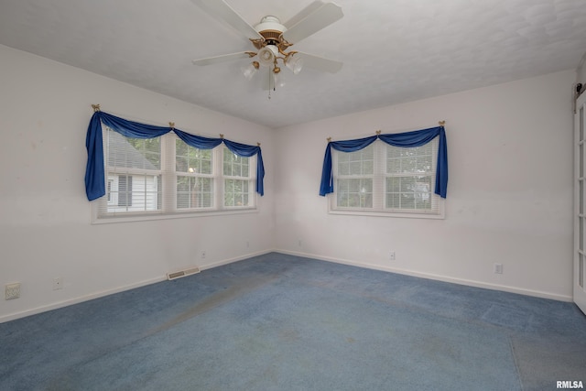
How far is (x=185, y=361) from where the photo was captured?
6.74 ft

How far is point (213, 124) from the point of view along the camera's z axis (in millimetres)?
4734

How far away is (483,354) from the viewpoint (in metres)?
2.15

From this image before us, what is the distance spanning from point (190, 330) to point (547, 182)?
439cm

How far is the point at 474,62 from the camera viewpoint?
301 cm

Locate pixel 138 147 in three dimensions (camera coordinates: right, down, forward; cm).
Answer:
(-216, -67, 380)

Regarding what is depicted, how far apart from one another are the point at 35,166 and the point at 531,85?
19.3ft

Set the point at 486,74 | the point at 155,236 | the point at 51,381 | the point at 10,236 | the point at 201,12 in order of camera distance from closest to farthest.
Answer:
the point at 51,381 < the point at 201,12 < the point at 10,236 < the point at 486,74 < the point at 155,236

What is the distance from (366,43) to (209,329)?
312 cm

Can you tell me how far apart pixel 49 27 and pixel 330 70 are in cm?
256

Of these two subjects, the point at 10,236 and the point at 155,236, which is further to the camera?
the point at 155,236

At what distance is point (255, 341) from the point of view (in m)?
2.34

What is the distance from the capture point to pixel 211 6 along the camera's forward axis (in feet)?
5.77

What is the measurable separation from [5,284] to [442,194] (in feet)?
17.3

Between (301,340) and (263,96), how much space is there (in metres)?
3.26

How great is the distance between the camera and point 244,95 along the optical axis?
3.99 metres

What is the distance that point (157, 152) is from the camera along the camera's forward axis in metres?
4.01

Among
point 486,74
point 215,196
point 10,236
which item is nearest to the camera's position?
point 10,236

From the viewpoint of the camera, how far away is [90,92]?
129 inches

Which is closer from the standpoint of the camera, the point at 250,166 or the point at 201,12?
the point at 201,12

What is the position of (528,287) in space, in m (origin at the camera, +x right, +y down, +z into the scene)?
(2.97, 1.17, 3.41)

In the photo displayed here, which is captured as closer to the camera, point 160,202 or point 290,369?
point 290,369

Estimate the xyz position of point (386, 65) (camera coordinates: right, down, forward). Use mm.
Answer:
(1070, -1482, 3086)
